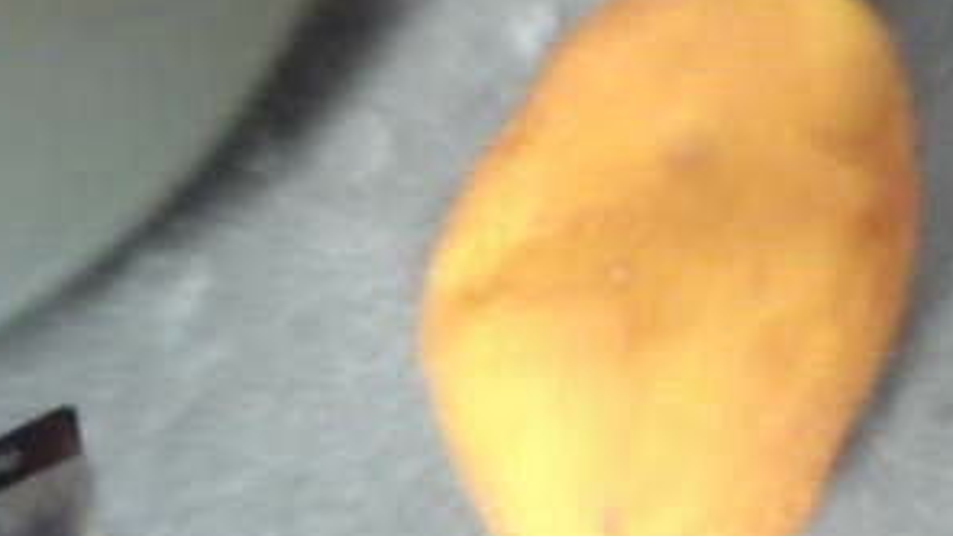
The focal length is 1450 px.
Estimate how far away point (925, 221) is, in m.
0.232
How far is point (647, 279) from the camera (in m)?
0.184
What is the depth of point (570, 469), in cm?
18.3
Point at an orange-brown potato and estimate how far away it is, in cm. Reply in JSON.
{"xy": [676, 253], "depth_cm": 18.5}
